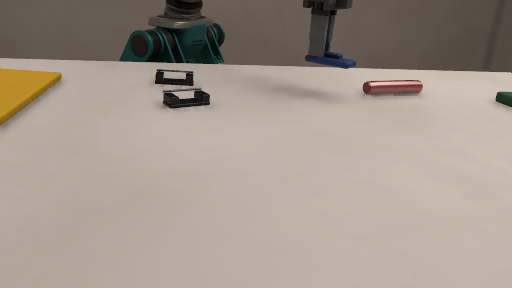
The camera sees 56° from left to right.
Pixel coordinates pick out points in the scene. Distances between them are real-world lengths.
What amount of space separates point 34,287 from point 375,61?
113.45 inches

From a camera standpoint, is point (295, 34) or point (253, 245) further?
point (295, 34)

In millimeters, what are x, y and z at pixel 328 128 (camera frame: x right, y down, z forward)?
(107, -23, 719)

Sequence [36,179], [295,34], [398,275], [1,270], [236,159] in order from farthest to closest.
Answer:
1. [295,34]
2. [236,159]
3. [36,179]
4. [398,275]
5. [1,270]

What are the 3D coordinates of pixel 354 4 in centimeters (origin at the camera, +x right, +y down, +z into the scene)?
(57.3, -81.2, 282.9)

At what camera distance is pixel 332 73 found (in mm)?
1117

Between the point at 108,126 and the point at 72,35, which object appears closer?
the point at 108,126

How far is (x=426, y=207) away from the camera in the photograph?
1.627ft

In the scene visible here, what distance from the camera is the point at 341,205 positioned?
1.586 feet

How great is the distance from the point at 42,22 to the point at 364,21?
1.770 m

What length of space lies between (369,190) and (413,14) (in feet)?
8.897

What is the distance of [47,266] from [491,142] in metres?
0.631

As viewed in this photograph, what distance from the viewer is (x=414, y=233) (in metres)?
0.443

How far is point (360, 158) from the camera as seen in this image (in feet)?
2.010

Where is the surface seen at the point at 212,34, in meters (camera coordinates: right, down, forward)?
(-0.143, -0.360, 1.596)

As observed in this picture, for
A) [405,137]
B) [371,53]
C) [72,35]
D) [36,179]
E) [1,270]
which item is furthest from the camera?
[371,53]

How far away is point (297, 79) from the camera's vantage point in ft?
3.356

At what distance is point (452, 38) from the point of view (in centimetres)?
310.2

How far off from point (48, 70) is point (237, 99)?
0.370 m

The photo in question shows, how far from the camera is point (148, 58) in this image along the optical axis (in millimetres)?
1358

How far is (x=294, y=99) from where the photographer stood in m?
0.863

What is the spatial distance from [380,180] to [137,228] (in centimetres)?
28.1

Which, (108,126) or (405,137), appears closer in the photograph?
(108,126)
